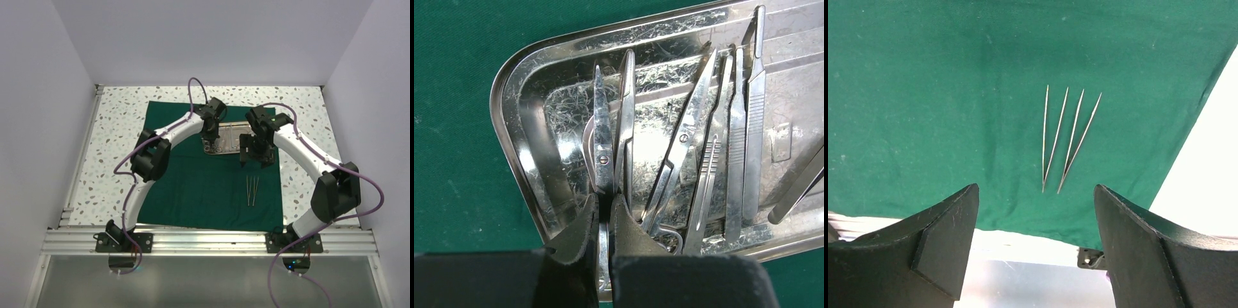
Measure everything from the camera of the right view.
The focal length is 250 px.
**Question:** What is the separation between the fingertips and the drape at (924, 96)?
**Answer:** About 6.3 in straight-line.

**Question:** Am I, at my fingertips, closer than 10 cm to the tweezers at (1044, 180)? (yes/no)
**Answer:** No.

